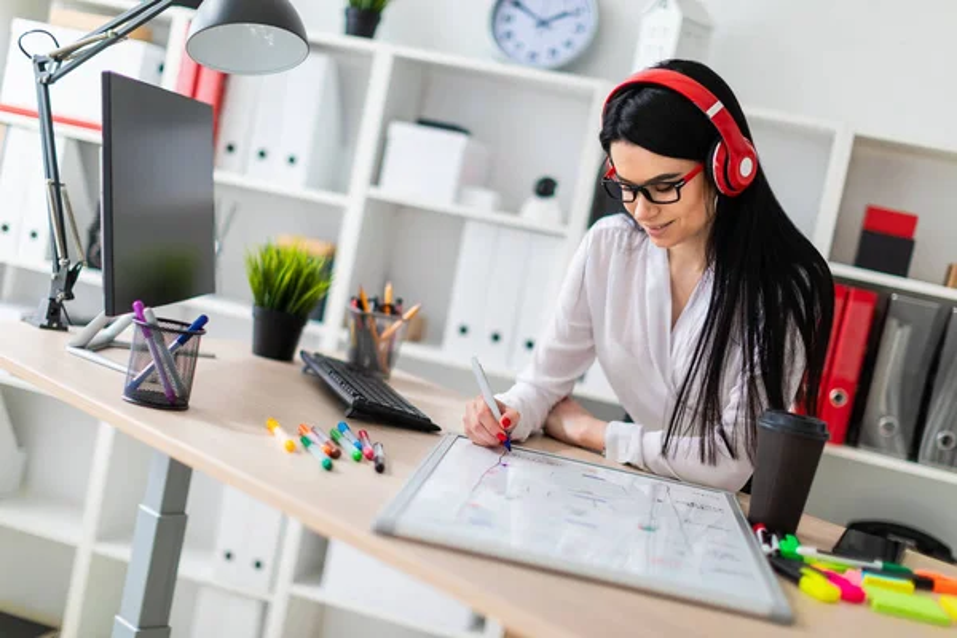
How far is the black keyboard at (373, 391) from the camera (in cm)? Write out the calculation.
Edges: (299, 353), (439, 431)
True size ≈ 24.0 cm
Size in pixels = sqrt((439 - 299)^2 + (431 - 353)^2) = 160 px
Focal length ≈ 970 px
Distance from the camera = focal length * true size / size in pixels = 970 * 24.0 / 160 = 145.5 cm
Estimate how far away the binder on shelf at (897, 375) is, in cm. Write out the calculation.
Edges: (919, 298), (881, 453)
True size ≈ 35.7 cm
Size in pixels = sqrt((919 - 881)^2 + (453 - 298)^2) = 160 px
Distance from the camera = focal length * true size / size in pixels = 970 * 35.7 / 160 = 216.4 cm
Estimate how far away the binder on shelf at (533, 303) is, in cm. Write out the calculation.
Edges: (542, 234), (517, 373)
True size ≈ 34.4 cm
Size in pixels = sqrt((542 - 517)^2 + (373 - 234)^2) = 141 px
Distance from the camera = focal length * true size / size in pixels = 970 * 34.4 / 141 = 236.7 cm
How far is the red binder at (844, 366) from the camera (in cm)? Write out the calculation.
Edges: (865, 289), (829, 442)
True size ≈ 35.3 cm
Size in pixels = sqrt((865 - 829)^2 + (442 - 289)^2) = 157 px
Distance from the camera = focal length * true size / size in pixels = 970 * 35.3 / 157 = 218.1 cm
